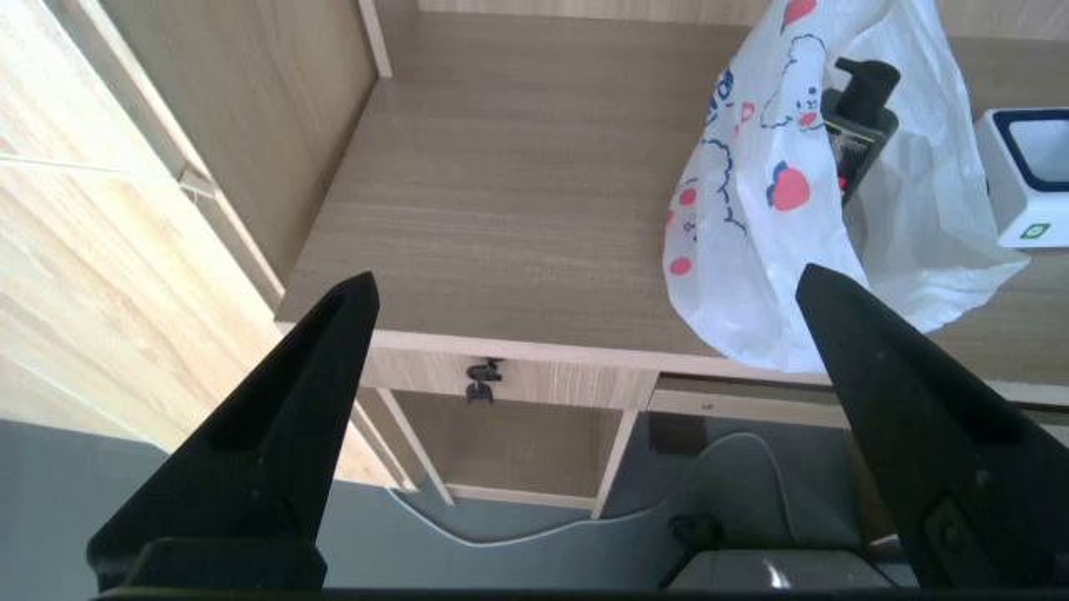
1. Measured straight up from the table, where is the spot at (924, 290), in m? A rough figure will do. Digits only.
0.09
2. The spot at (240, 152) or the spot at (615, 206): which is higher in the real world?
spot at (240, 152)
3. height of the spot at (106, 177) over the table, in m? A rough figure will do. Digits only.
0.10
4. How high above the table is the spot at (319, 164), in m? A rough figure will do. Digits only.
0.00
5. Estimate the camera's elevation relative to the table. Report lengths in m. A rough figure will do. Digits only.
0.38
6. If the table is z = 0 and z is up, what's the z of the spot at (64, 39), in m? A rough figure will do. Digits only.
0.21
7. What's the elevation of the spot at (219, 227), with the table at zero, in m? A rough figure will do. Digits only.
0.06
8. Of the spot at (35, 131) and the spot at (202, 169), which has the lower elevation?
spot at (202, 169)
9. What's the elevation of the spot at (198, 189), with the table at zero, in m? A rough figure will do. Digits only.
0.10
